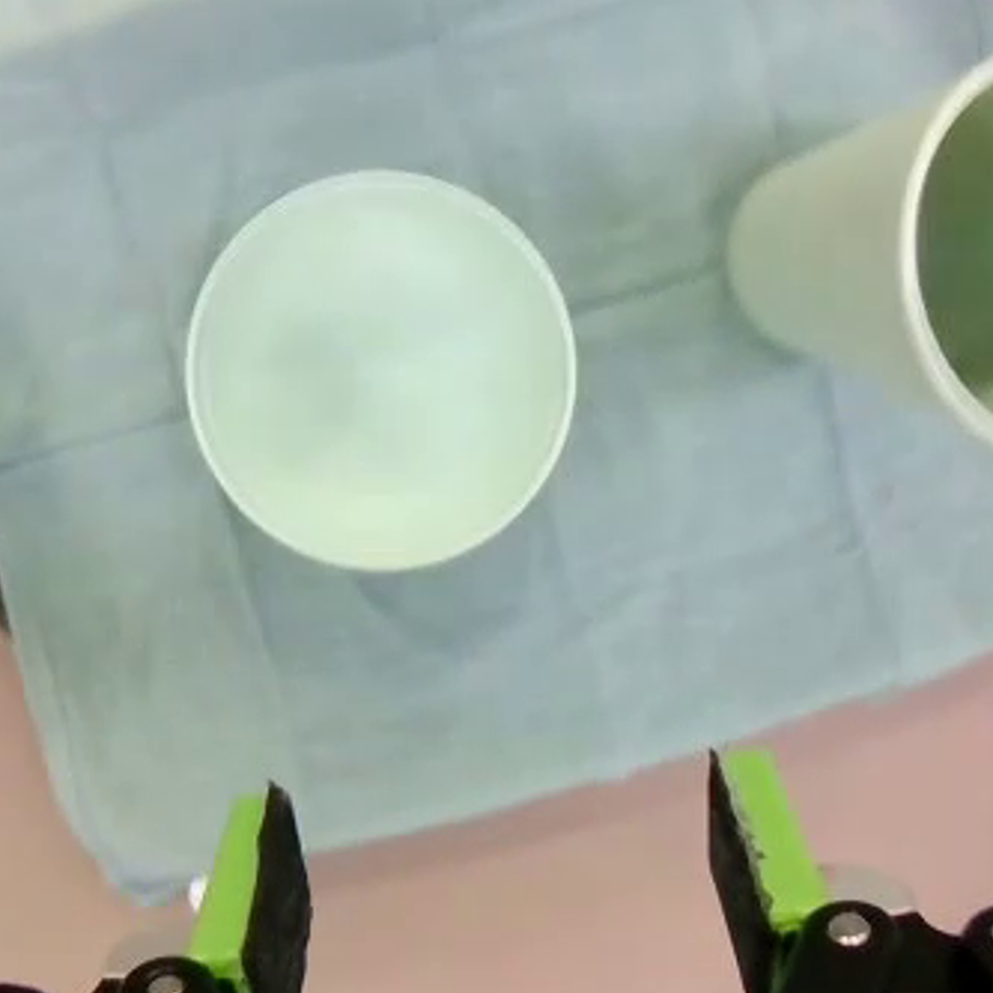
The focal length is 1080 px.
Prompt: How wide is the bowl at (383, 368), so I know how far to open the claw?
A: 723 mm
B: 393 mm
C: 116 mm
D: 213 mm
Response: C

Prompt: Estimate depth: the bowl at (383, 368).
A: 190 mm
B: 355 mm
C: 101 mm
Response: B

